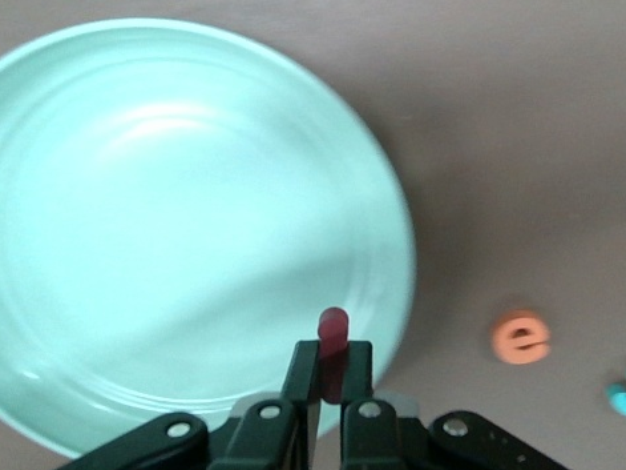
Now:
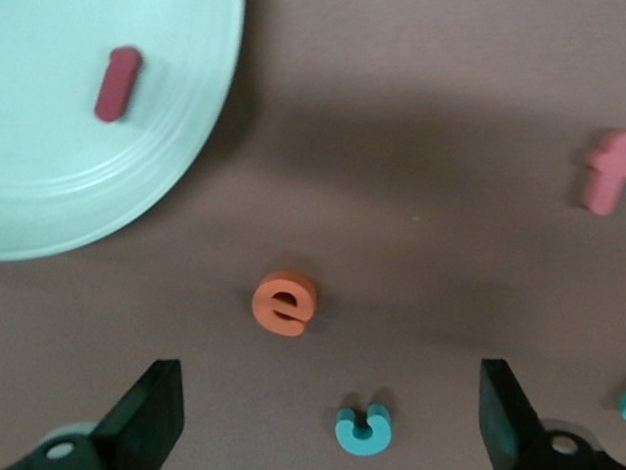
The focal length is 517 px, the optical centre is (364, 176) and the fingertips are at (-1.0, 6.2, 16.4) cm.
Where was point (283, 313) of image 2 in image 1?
[524, 345]
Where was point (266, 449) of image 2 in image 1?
[570, 454]
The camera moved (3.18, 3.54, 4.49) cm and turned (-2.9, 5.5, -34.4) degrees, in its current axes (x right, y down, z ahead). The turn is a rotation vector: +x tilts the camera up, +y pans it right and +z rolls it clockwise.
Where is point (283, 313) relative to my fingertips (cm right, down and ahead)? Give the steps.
Same point in image 1: (524, 345)
Lens distortion: small
Without the rotation = (524, 345) rotated by (2.9, -5.5, 34.4) degrees = (361, 360)
Disparity in x = 361 − 283 = 78 px
Pixels from centre = 361 − 364 = -3 px
Depth = (focal length × move right − pixels from centre × move ahead) / disparity = (517 × 3.18 − (-3) × 4.49) / 78 = (1644.06 − (-13.47)) / 78 = 1657.53 / 78 = 21.3 cm
Right of the camera = (x − centre x) × depth / focal length = (283 − 364) × 21.3 / 517 = -3.3 cm
Down from the camera = (y − centre y) × depth / focal length = (313 − 176) × 21.3 / 517 = 5.6 cm
Offset = (right, down, depth) − fingertips = (-3.3, 5.6, 21.3) − (-1.0, 6.2, 16.4) = (-2.3, -0.6, 4.9) cm
Between the fingers? no
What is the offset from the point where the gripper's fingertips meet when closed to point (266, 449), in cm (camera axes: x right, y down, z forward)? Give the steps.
Same point in image 1: (570, 454)
Lens distortion: small
Without the rotation = (570, 454) rotated by (2.9, -5.5, 34.4) degrees = (338, 468)
Disparity in x = 338 − 266 = 72 px
Pixels from centre = 338 − 364 = -26 px
Depth = (focal length × move right − pixels from centre × move ahead) / disparity = (517 × 3.18 − (-26) × 4.49) / 72 = (1644.06 − (-116.74)) / 72 = 1760.8 / 72 = 24.5 cm
Right of the camera = (x − centre x) × depth / focal length = (266 − 364) × 24.5 / 517 = -4.6 cm
Down from the camera = (y − centre y) × depth / focal length = (449 − 176) × 24.5 / 517 = 12.9 cm
Offset = (right, down, depth) − fingertips = (-4.6, 12.9, 24.5) − (-1.0, 6.2, 16.4) = (-3.6, 6.7, 8.1) cm
Between the fingers? no
